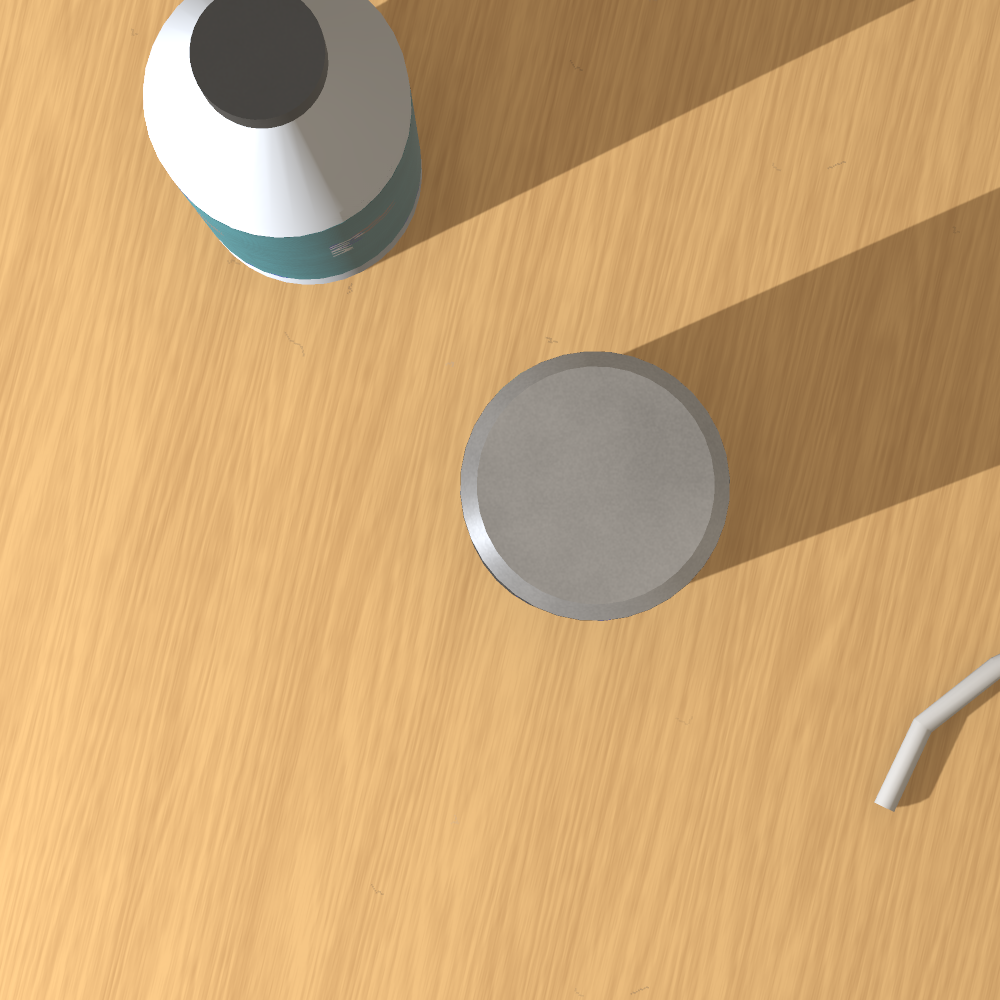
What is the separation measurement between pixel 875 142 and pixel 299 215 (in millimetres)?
212

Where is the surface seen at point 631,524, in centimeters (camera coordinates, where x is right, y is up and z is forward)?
(3.2, -0.6, 74.1)

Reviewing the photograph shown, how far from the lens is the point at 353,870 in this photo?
86.0 centimetres

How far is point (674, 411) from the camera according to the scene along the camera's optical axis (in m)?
0.742

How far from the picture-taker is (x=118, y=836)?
86.0 cm

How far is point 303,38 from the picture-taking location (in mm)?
672

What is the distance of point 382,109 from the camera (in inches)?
28.32

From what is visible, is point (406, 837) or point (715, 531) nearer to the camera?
point (715, 531)

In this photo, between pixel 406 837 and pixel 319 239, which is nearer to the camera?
pixel 319 239

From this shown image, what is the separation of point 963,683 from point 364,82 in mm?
264

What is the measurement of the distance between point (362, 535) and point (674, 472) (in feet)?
0.483

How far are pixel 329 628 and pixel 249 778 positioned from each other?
48 millimetres

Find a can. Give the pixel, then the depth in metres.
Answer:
(594, 486), 0.741 metres

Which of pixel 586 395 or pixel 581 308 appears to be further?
pixel 581 308

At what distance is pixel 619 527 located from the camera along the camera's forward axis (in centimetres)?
74.1

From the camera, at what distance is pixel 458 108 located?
0.867 metres

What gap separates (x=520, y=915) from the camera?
2.821 feet

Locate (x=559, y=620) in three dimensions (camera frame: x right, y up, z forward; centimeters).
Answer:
(1.7, -3.4, 86.2)
